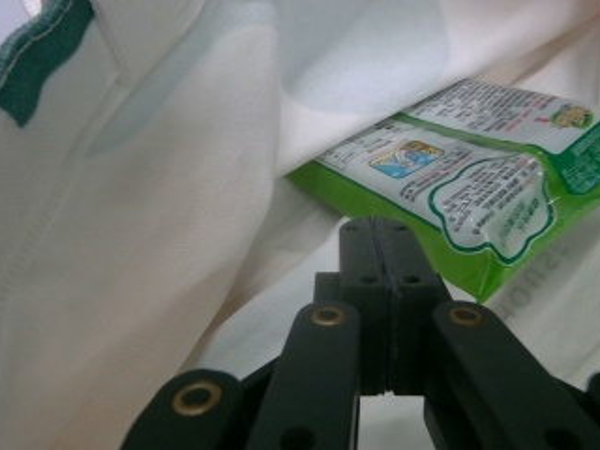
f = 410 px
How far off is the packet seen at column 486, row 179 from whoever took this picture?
~13.8 centimetres.
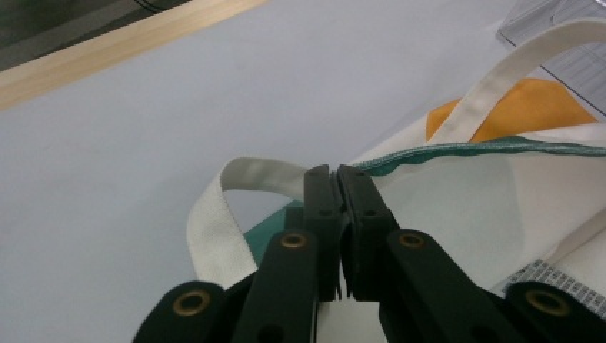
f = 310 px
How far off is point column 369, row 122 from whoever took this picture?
~26.0 centimetres.
